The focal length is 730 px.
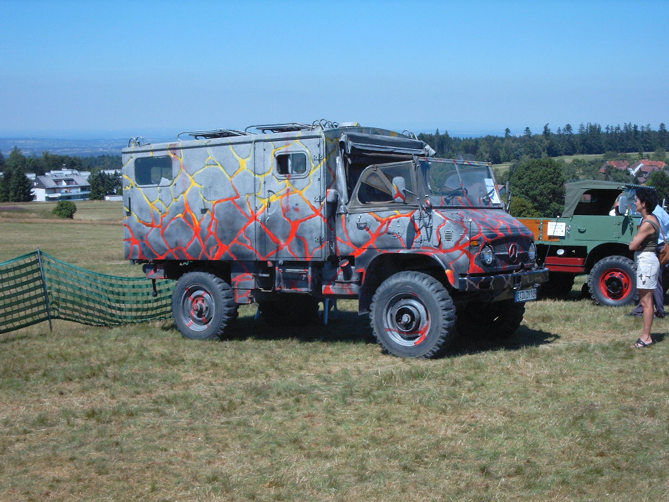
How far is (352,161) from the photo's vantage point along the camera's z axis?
999cm

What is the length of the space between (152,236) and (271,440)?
587cm

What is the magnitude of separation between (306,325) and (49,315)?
4.07 m

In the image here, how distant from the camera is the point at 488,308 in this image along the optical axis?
1022cm

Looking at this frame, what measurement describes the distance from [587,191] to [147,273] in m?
8.45

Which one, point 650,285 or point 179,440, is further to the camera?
point 650,285

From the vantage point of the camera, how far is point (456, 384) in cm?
759

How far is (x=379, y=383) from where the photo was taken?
7.78m

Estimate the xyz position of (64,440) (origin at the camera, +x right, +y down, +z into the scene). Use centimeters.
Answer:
(-231, 162, 625)

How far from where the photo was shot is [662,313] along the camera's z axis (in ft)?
37.0

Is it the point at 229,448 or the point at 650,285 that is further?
the point at 650,285

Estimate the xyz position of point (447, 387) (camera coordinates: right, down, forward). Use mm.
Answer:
(1153, 1400, 7488)

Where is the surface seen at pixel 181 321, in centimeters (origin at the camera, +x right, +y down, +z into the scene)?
(-232, 108, 1112)

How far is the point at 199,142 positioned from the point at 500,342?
5155 millimetres

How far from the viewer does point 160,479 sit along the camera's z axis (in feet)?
17.3

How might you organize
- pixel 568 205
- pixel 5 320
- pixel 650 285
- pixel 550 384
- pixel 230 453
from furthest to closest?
pixel 568 205, pixel 5 320, pixel 650 285, pixel 550 384, pixel 230 453

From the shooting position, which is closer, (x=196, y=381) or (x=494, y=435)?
(x=494, y=435)

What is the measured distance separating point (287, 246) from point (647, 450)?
5.57m

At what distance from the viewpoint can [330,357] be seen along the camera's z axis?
369 inches

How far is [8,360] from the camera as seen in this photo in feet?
30.4

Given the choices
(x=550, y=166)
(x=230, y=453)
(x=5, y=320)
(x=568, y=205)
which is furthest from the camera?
(x=550, y=166)

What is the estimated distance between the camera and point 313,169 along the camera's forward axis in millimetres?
9672

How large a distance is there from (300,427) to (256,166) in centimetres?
472
